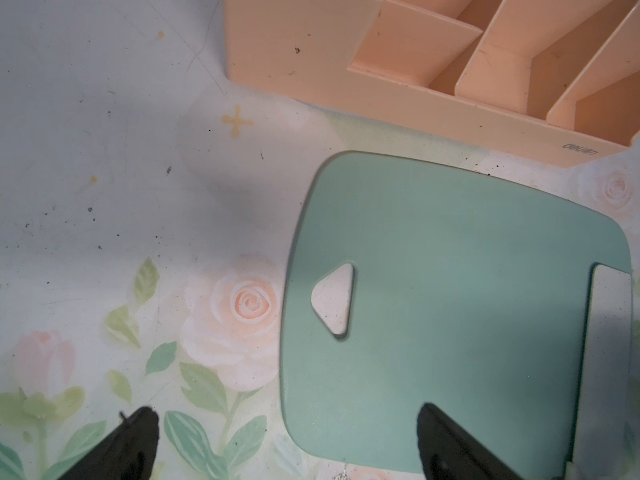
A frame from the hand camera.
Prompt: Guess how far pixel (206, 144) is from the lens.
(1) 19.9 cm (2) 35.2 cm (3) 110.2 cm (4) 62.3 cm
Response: (1) 19.9 cm

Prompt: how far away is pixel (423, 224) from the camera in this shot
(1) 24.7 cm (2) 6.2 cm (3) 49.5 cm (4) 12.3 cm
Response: (1) 24.7 cm

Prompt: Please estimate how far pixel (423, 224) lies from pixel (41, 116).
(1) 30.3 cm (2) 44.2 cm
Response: (1) 30.3 cm

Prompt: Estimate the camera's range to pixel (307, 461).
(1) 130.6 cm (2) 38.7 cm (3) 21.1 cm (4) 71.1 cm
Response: (3) 21.1 cm

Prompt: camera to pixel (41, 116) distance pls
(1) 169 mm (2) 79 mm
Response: (1) 169 mm

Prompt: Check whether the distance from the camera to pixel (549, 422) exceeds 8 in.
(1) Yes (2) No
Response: (1) Yes

